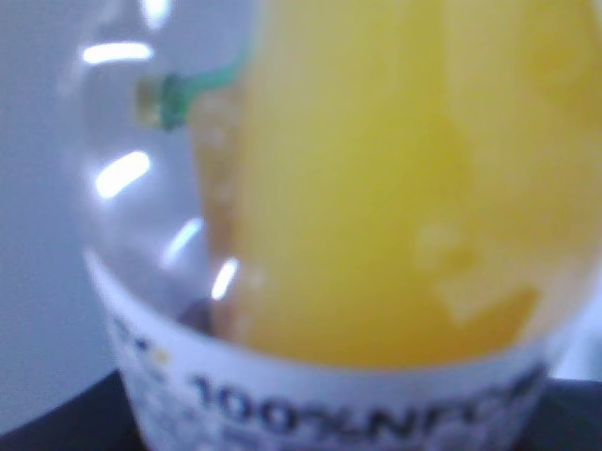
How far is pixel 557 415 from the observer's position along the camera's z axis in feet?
0.238

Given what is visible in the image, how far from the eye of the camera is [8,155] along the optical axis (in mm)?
265

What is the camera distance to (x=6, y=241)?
10.40 inches

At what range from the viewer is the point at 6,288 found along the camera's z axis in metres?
0.266

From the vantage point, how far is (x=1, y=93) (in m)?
0.263

